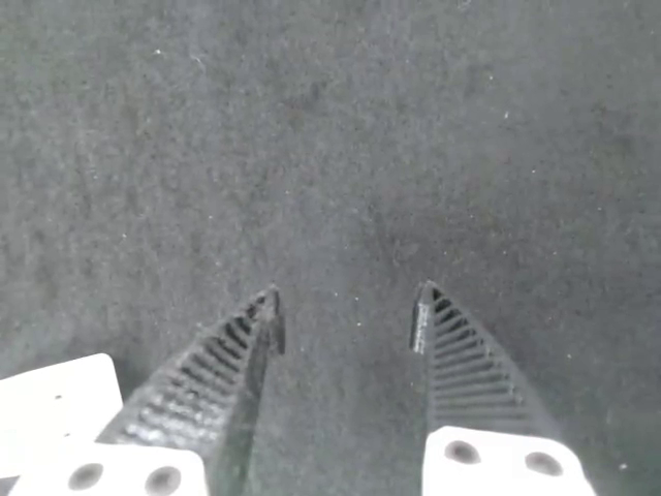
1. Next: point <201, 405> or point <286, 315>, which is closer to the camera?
Point <201, 405> is closest.
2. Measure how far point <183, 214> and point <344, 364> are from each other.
Roughly 75 millimeters.
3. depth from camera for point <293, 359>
The depth is 155 millimeters.
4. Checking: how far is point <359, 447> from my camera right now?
About 150 millimeters from the camera.
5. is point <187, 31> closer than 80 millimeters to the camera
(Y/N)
N
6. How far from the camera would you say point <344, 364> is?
I'd say 152 millimeters.
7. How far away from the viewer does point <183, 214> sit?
I'd say 162 millimeters.
